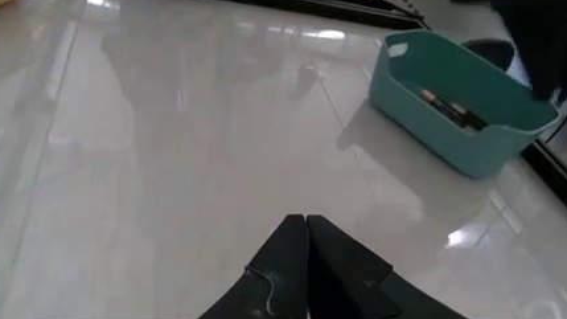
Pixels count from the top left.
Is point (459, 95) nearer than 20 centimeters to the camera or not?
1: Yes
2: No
2
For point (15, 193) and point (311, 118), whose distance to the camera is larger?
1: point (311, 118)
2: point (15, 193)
1
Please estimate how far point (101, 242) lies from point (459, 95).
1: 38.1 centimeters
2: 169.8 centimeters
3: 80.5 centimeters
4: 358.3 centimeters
1
